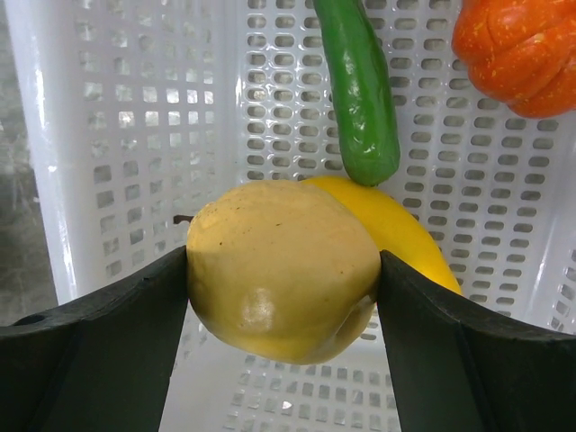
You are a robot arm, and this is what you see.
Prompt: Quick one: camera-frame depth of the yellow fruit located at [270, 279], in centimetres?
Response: 10.8 centimetres

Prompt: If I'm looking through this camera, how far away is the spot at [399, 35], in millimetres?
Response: 185 millimetres

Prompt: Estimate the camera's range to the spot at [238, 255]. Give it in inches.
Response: 4.4 inches

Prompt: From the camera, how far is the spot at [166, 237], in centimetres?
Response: 17.6 centimetres

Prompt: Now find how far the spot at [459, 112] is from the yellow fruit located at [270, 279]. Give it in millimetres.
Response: 148 millimetres

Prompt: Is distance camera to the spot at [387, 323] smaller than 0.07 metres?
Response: Nope

